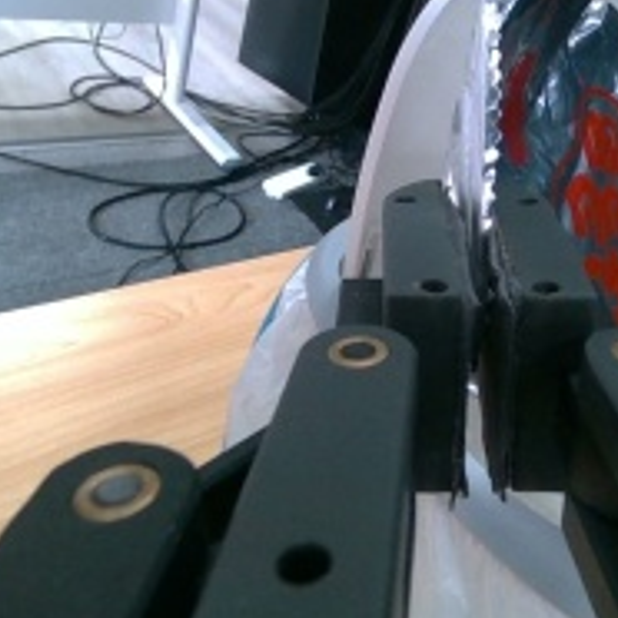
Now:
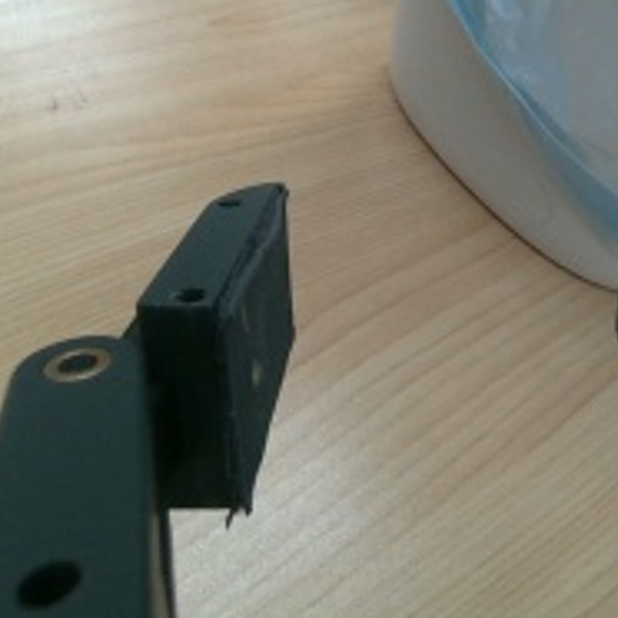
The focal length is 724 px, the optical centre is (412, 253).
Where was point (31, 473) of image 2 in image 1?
on the gripper
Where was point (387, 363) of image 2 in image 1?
out of view
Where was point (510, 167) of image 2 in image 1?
out of view
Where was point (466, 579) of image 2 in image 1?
out of view
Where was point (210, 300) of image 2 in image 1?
on the gripper
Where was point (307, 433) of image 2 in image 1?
out of view
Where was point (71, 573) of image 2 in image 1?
on the gripper
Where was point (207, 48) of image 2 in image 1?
hidden
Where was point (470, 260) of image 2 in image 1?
out of view
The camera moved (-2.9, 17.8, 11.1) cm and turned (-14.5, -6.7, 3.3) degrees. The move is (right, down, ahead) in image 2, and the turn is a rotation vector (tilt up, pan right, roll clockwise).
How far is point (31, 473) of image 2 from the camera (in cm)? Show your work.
In image 1: it moves with the camera, so can't triangulate
Depth: about 6.0 cm
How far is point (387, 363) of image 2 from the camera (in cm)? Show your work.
In image 1: out of view, so can't triangulate
Depth: about 23.2 cm
